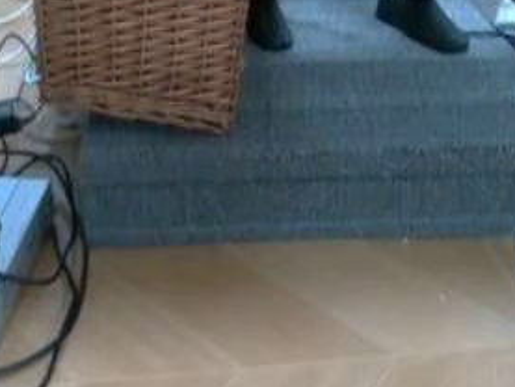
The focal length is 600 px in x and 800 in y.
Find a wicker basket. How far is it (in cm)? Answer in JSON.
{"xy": [138, 30], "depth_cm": 83.2}
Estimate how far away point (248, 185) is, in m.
0.872
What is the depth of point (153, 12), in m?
0.819
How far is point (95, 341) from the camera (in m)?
0.778
